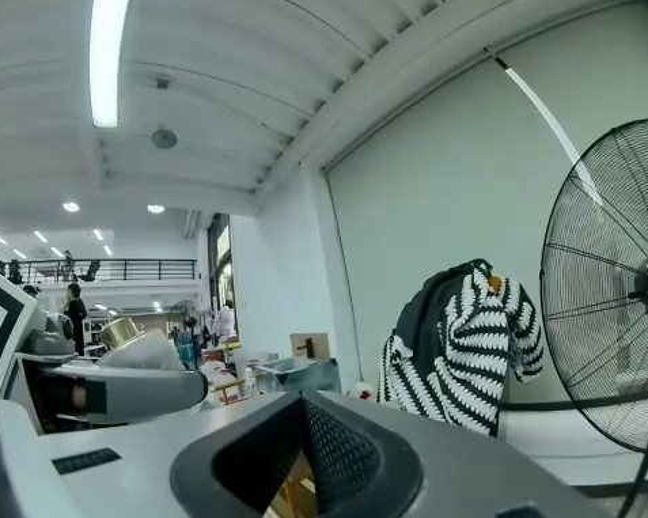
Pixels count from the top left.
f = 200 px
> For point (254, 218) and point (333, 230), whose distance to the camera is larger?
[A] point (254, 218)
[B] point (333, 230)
A
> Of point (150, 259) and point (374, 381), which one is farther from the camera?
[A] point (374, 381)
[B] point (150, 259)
B
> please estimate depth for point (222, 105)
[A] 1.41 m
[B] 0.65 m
A
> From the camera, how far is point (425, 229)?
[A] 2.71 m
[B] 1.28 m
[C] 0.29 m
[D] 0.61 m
B
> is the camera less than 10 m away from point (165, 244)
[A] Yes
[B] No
A
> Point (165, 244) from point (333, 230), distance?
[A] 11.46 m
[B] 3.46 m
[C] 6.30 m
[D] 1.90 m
C
